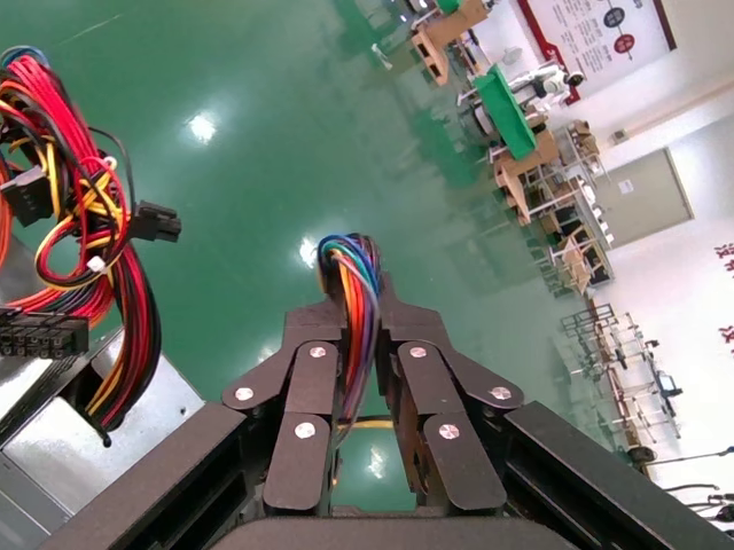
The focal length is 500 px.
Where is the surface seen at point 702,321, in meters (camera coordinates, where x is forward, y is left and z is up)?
(6.683, -4.252, -0.596)

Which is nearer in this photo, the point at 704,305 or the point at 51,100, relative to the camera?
the point at 51,100

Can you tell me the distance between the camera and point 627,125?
7171 mm

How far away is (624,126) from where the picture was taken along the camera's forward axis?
7180 mm

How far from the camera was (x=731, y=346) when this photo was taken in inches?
248.59

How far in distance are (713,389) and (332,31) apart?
5.958 m

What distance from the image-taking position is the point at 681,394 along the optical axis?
6330mm

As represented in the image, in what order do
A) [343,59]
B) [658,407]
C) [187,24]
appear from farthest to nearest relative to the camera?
[658,407] → [343,59] → [187,24]

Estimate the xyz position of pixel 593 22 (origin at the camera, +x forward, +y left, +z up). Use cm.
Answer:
(648.7, -281.1, 316.0)

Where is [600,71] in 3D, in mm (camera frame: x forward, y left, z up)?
(6825, -3045, 2673)

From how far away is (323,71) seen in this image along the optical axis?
9.356ft

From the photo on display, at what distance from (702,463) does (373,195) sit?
209.57 inches

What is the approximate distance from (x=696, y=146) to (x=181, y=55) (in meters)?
7.301

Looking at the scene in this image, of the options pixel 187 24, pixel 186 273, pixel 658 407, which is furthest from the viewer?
pixel 658 407

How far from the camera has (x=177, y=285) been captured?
57.78 inches

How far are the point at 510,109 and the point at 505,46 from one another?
1355mm

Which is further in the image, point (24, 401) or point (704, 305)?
point (704, 305)

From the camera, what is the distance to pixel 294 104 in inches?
95.91

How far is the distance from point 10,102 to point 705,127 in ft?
27.361

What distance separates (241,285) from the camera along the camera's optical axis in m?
1.692

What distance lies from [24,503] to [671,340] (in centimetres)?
778.8

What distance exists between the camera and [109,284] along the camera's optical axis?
8.54 inches

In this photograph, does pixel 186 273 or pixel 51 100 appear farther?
pixel 186 273
